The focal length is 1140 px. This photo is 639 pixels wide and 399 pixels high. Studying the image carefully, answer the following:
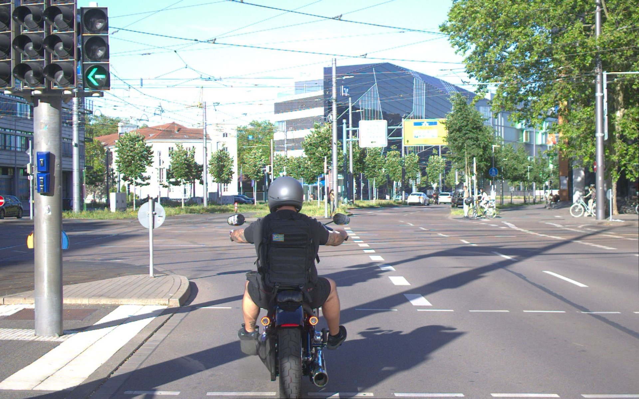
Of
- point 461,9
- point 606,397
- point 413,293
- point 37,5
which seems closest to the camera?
point 606,397

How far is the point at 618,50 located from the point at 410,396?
5529 cm

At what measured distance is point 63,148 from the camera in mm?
11270

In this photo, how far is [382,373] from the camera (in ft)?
30.9

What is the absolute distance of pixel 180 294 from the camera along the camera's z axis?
1485 cm

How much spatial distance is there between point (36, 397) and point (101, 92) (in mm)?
3758

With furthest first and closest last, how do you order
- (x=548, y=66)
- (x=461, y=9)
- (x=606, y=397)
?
1. (x=548, y=66)
2. (x=461, y=9)
3. (x=606, y=397)

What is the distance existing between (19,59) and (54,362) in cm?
294

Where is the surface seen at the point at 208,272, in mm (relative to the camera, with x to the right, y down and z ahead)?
(-1903, 1336, 19906)

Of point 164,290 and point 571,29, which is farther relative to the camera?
point 571,29

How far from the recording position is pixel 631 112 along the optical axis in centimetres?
6297

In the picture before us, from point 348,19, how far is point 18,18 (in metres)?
16.7

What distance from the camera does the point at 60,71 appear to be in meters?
10.9

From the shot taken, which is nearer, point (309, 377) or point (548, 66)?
point (309, 377)

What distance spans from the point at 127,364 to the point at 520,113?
5796 cm

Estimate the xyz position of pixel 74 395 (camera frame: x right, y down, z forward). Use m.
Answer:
(-1.75, 1.43, 8.19)

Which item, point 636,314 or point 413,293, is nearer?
point 636,314

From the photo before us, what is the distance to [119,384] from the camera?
8.74 metres

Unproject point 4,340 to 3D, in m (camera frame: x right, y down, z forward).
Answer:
(-3.00, 1.38, 10.94)

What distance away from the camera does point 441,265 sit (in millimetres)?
22188

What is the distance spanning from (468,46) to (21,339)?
2348 inches

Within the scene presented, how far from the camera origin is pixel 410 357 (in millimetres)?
10282

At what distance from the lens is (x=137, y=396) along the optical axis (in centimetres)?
828
